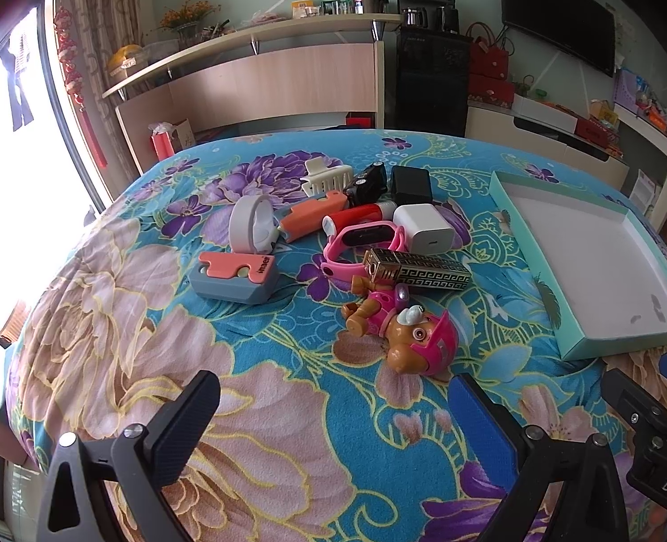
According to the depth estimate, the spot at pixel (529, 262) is 0.198 metres from the camera.
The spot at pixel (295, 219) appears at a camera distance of 0.233 metres.
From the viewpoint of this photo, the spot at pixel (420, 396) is 0.139 metres away.
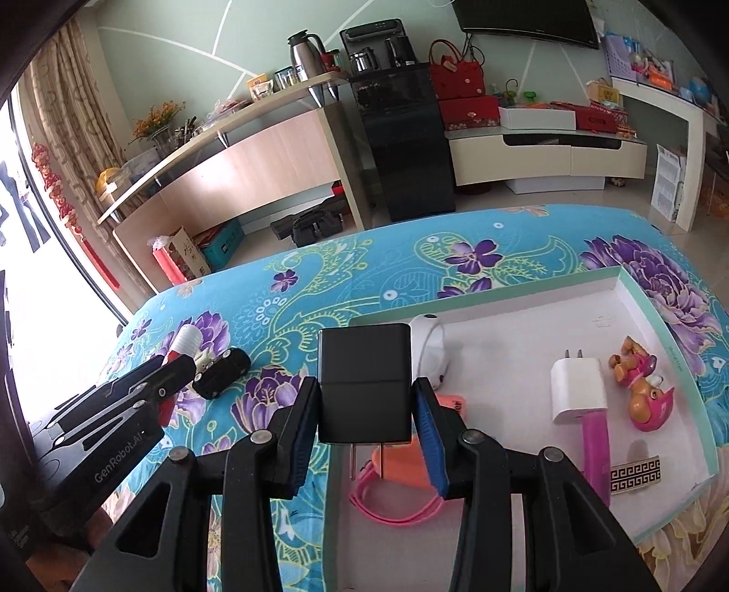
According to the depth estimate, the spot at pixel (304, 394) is 0.104 metres from the camera.
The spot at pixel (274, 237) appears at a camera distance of 1.535 metres.
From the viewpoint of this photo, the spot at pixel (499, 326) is 0.229 metres away.
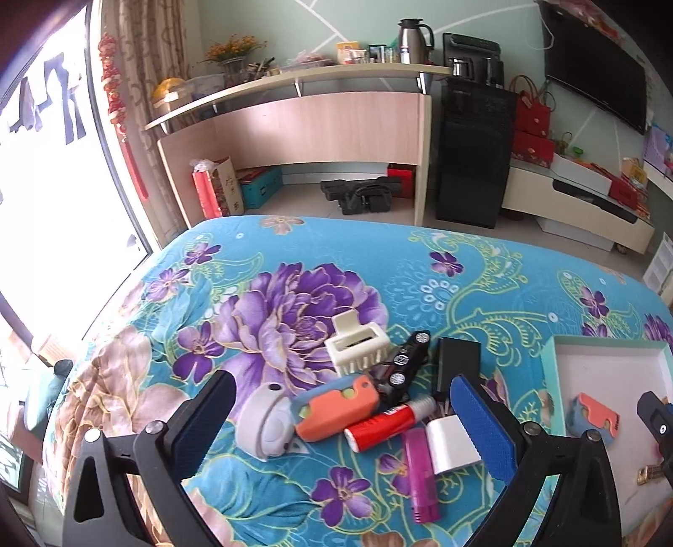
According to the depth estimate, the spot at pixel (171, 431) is 0.061 metres from the camera.
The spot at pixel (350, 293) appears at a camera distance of 0.290 metres.
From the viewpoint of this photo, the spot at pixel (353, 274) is 0.309 metres away.
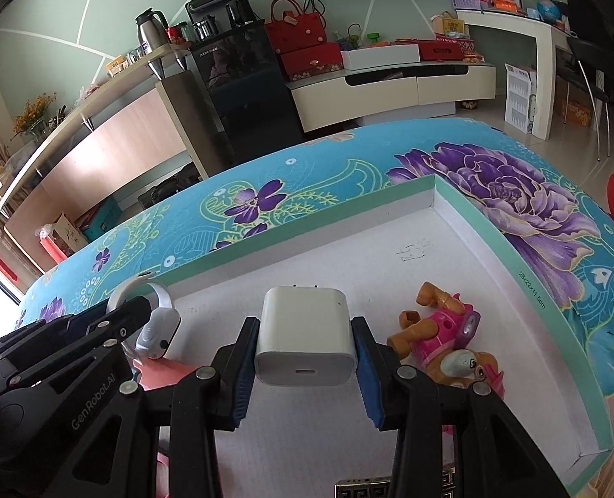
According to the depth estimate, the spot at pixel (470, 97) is 1.133 metres from the camera.
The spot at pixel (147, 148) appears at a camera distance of 1.123 metres.
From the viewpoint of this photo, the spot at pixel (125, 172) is 1.170 metres away.
